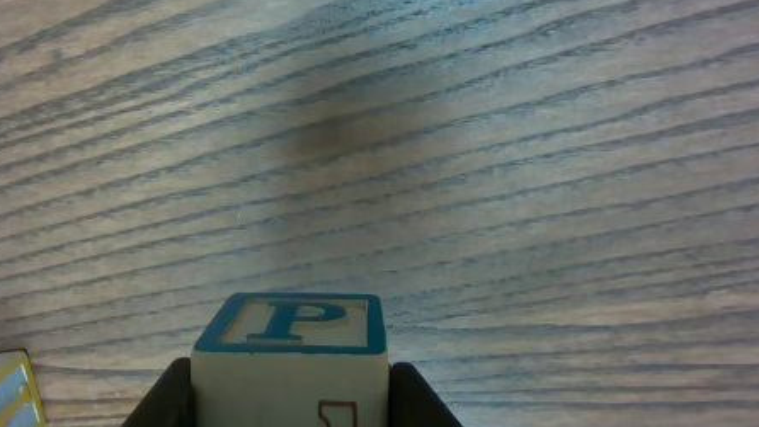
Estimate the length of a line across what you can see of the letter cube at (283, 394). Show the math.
Real size ≈ 2.8 cm
Edges: (194, 394), (387, 394)
Size in pixels = 387 - 194 = 193 px
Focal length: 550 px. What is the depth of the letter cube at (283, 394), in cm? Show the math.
Depth = focal length * real size / size in pixels = 550 * 2.8 / 193 = 8.0 cm
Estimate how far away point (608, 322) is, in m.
0.168
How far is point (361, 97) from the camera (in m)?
0.166
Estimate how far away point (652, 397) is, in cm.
17.0
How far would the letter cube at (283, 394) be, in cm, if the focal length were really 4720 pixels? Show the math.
Depth = focal length * real size / size in pixels = 4720 * 2.8 / 193 = 68.5 cm
